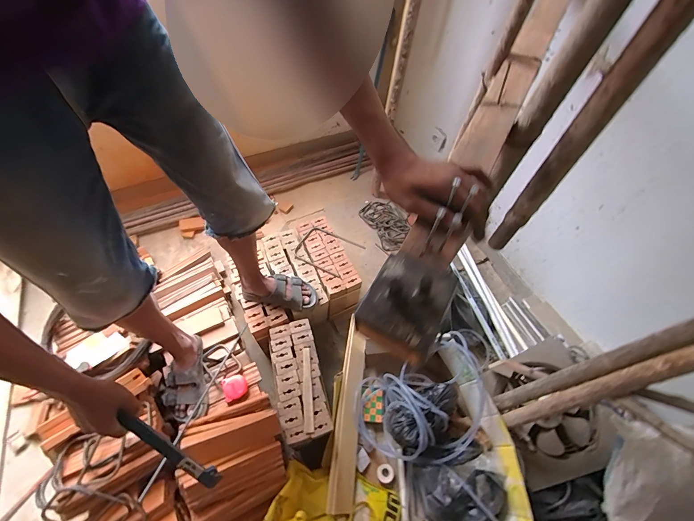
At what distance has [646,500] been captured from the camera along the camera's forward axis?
750mm

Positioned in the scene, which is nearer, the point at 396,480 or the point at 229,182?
the point at 229,182

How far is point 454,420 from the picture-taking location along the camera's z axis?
1040mm

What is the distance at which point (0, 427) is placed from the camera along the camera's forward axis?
1.041 m

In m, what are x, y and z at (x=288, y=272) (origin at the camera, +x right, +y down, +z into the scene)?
(-0.213, 0.045, 1.162)

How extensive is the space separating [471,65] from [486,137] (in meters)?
0.985

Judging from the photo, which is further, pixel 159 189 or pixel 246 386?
pixel 159 189

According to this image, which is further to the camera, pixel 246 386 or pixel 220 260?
pixel 220 260

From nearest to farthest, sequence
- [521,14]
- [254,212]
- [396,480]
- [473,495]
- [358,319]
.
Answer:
[358,319] → [521,14] → [254,212] → [473,495] → [396,480]

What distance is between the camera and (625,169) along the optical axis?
0.877 meters

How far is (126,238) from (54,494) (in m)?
0.613

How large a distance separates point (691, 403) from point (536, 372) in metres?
0.429

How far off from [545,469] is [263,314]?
3.296 ft

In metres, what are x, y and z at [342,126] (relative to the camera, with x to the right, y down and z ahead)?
(-0.025, -0.725, 1.721)

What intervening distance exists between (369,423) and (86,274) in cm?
92.2

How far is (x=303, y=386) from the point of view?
0.956m

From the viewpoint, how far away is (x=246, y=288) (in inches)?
41.76

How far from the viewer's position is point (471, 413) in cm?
100.5

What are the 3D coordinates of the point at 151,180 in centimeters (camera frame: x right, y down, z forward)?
(-90.1, -37.0, 146.4)

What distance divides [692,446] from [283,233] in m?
1.193

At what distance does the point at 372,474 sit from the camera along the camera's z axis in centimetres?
103.0

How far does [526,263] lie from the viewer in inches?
51.35

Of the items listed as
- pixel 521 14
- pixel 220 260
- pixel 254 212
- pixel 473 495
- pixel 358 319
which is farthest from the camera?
pixel 220 260
